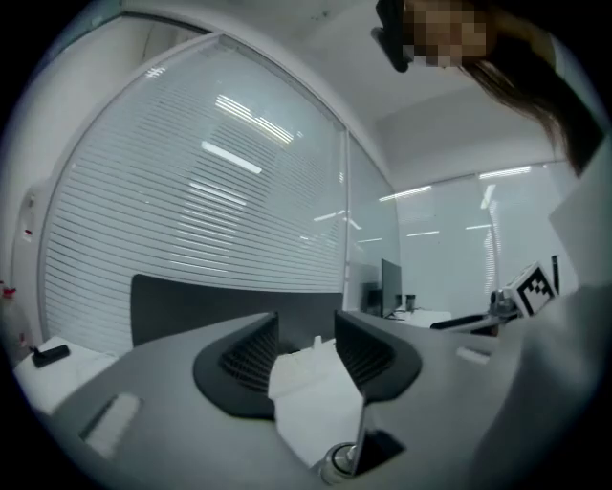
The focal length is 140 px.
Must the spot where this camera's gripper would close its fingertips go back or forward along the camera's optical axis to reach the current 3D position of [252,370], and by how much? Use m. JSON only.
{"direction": "back", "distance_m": 0.036}

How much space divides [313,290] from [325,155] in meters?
0.804

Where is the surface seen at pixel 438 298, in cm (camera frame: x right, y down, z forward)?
(149.0, 64.0, 125.1)

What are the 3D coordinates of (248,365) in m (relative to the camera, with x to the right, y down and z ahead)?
(-0.038, 0.078, 0.071)

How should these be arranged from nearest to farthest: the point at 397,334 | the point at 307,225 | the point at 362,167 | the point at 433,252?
the point at 397,334, the point at 307,225, the point at 362,167, the point at 433,252

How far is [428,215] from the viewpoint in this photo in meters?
1.539

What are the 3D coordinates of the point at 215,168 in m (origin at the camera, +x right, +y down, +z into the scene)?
(-0.306, -0.244, 0.399)

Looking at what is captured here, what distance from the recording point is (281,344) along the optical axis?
44.5 cm

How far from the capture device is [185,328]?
0.889 feet

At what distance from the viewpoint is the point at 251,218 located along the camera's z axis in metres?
0.474

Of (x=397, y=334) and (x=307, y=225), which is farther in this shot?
(x=307, y=225)

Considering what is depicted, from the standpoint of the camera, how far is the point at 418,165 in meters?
1.683

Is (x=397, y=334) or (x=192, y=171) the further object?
(x=192, y=171)

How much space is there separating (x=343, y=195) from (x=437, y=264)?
1483 millimetres

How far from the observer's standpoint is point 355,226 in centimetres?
95.6

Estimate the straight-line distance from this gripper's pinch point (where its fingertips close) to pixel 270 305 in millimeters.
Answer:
389

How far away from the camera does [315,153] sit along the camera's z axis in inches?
30.07

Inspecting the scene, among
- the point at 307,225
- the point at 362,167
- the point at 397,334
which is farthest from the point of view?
the point at 362,167

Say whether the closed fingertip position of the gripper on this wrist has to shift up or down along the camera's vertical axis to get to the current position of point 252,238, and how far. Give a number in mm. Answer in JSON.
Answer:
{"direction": "up", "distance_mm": 65}

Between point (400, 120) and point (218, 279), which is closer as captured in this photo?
point (218, 279)

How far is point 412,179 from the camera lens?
5.689 ft

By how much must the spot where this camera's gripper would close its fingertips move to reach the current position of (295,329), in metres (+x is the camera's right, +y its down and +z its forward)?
(-0.057, 0.277, 0.383)

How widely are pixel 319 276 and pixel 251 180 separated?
0.504m

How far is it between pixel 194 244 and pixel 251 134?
48.8cm

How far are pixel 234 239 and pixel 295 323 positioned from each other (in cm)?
37.1

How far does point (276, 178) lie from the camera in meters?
0.566

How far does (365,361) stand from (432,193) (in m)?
2.327
